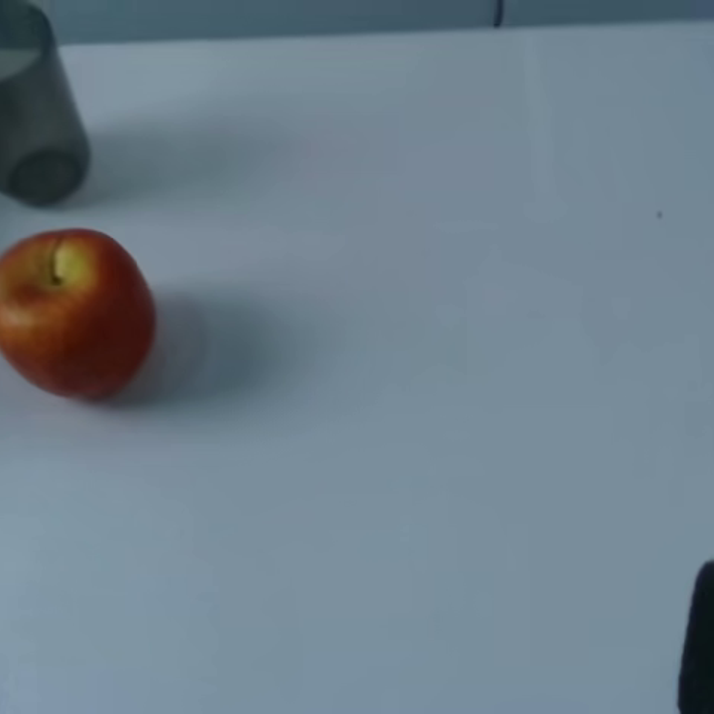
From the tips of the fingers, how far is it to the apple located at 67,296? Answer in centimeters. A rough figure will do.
32
